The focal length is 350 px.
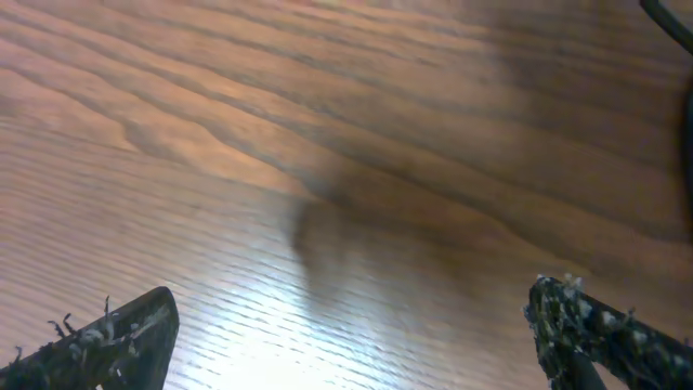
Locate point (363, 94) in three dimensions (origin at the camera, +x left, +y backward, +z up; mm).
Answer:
(-9, -152, 43)

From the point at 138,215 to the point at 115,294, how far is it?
0.122ft

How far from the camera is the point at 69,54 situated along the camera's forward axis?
0.569 feet

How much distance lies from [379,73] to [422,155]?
41 millimetres

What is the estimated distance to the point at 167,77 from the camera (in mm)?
165

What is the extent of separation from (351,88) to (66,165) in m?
0.142

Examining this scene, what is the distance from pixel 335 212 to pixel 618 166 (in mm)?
114

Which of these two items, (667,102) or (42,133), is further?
(42,133)

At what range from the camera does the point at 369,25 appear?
15.5cm

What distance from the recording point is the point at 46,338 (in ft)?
0.530

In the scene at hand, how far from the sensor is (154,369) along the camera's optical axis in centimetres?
8.5

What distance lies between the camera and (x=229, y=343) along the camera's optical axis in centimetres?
15.0

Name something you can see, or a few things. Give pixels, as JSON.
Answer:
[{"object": "dark curved strand", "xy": [675, 20]}]

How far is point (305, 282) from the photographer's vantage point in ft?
0.486

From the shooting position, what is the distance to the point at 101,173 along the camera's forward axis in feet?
0.542

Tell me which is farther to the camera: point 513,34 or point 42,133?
point 42,133

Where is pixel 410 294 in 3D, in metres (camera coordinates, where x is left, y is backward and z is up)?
(-0.027, -0.142, -0.041)

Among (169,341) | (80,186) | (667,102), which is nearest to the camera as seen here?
(169,341)
